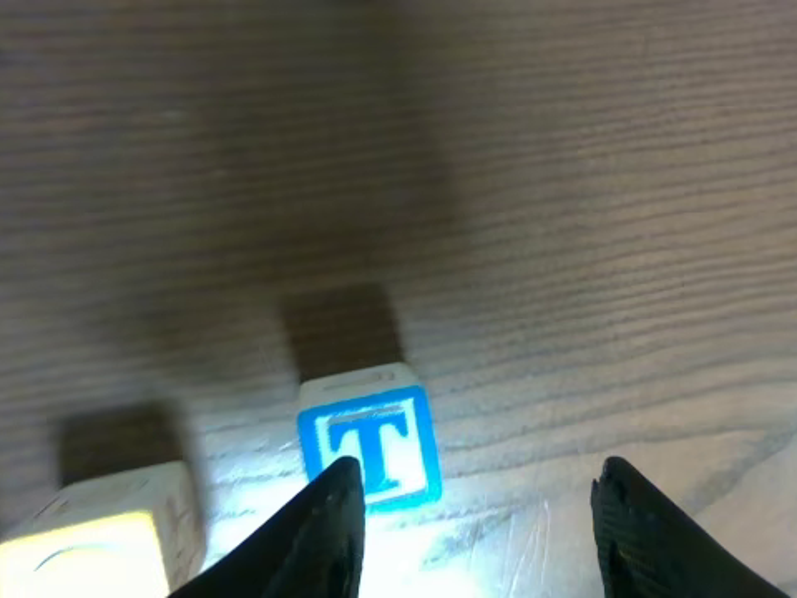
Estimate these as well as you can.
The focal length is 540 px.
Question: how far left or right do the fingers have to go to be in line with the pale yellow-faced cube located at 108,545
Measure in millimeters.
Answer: left 74

